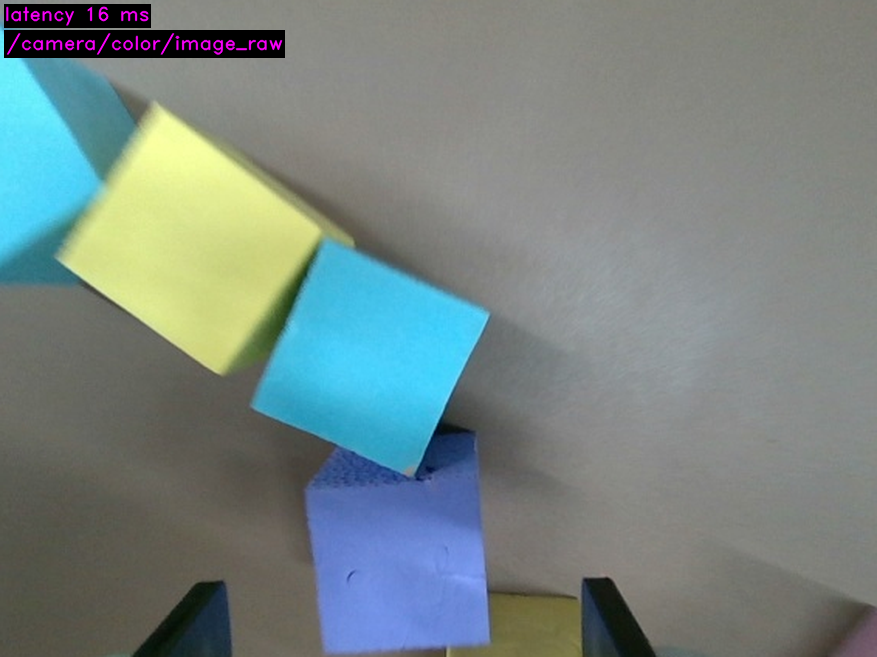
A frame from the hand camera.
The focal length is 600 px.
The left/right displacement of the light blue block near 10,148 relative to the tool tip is 126 mm left.
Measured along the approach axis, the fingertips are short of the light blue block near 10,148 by 38 mm.
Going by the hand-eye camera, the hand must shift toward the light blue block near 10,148 up.
